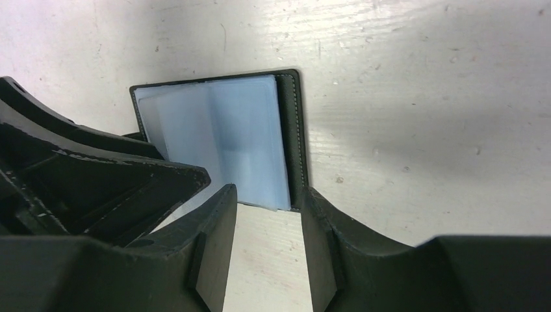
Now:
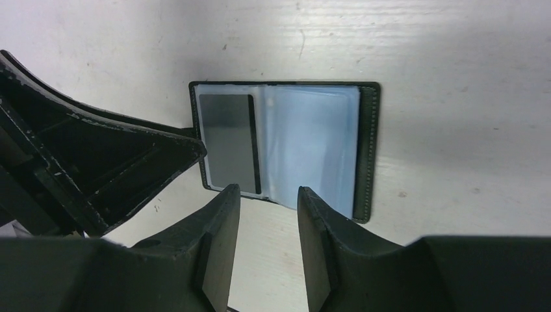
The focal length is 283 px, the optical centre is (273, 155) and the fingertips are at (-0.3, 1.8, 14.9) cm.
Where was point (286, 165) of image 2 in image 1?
[225, 161]
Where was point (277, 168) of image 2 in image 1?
[219, 165]
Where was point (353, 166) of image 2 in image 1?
[281, 155]
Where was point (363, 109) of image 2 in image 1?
[284, 97]
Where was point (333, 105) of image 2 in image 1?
[255, 96]
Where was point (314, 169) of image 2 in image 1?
[249, 162]
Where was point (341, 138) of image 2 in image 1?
[267, 128]
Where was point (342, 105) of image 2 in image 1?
[262, 95]
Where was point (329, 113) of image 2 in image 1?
[252, 104]
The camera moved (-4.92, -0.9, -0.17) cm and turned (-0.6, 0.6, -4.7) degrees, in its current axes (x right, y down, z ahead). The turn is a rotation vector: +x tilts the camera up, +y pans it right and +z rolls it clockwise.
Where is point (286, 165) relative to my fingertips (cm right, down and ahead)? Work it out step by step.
Match in image 1: (225, 161)
Lens distortion: small
Without the rotation = (225, 161) rotated by (0.6, -0.6, 4.7) degrees = (222, 154)
Parallax in x = 222 − 286 = -64 px
Pixels from centre = 222 − 273 = -51 px
Depth = (focal length × move right − pixels from centre × move ahead) ÷ parallax = (283 × (-4.92) − (-51) × (-0.17)) ÷ (-64) = (-1392.36 − 8.67) ÷ (-64) = -1401.03 ÷ (-64) = 21.9 cm
Right of the camera = (x − centre x) × depth ÷ focal length = (286 − 273) × 21.9 ÷ 283 = 1.0 cm
Down from the camera = (y − centre y) × depth ÷ focal length = (165 − 155) × 21.9 ÷ 283 = 0.8 cm
From the fingertips = (right, down, depth) − fingertips = (1.0, 0.8, 21.9) − (-0.3, 1.8, 14.9) = (1.3, -1.0, 7.0) cm
Would closing now pinch that exact spot? no
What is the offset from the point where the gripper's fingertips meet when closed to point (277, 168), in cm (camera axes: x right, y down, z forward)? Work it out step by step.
Match in image 1: (219, 165)
Lens distortion: small
Without the rotation = (219, 165) rotated by (0.6, -0.6, 4.7) degrees = (215, 157)
Parallax in x = 215 − 277 = -62 px
Pixels from centre = 215 − 273 = -58 px
Depth = (focal length × move right − pixels from centre × move ahead) ÷ parallax = (283 × (-4.92) − (-58) × (-0.17)) ÷ (-62) = (-1392.36 − 9.86) ÷ (-62) = -1402.22 ÷ (-62) = 22.6 cm
Right of the camera = (x − centre x) × depth ÷ focal length = (277 − 273) × 22.6 ÷ 283 = 0.3 cm
Down from the camera = (y − centre y) × depth ÷ focal length = (168 − 155) × 22.6 ÷ 283 = 1.0 cm
From the fingertips = (right, down, depth) − fingertips = (0.3, 1.0, 22.6) − (-0.3, 1.8, 14.9) = (0.6, -0.8, 7.7) cm
Would closing now pinch that exact spot? no
